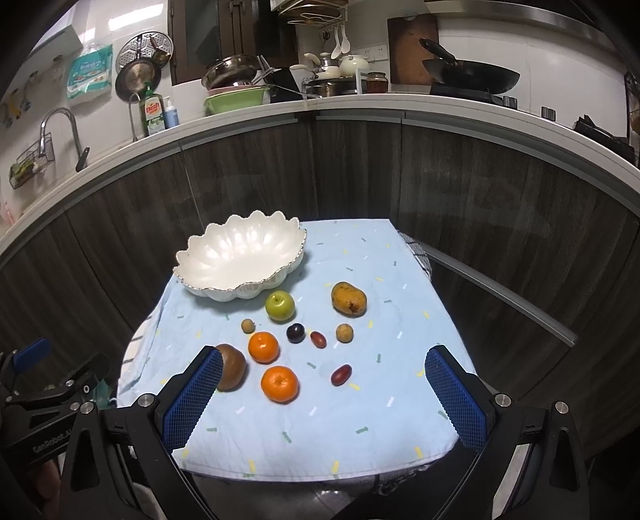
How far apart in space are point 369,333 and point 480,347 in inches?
17.89

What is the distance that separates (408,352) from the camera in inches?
12.88

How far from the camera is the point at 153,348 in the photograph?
1.151ft

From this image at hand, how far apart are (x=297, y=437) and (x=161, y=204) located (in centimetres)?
67.0

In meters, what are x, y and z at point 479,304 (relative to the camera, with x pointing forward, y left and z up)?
(0.542, -0.404, -0.074)

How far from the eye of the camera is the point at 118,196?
1.547ft

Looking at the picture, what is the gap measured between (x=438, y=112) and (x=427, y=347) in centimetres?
45.1

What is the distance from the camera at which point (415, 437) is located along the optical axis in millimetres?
228

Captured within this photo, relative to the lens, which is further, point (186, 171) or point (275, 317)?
point (186, 171)

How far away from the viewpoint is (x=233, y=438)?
242 mm

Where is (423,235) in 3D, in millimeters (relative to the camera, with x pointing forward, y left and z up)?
(608, -263, 107)

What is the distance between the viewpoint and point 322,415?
0.876 feet

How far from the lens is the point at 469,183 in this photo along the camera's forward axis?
434 millimetres

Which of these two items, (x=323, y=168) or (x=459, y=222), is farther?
(x=323, y=168)

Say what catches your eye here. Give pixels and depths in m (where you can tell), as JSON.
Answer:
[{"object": "white countertop", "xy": [399, 105], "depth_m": 0.445}, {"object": "green apple", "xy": [280, 305], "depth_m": 0.380}, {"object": "white scalloped bowl", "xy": [240, 256], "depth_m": 0.553}, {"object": "wok", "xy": [472, 78]}, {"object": "dark plum", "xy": [295, 333], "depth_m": 0.355}, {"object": "mango", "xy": [349, 298], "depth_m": 0.381}]

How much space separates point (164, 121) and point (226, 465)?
1.19 m

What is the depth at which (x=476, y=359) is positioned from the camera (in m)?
0.61

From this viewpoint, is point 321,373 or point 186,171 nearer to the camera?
point 321,373
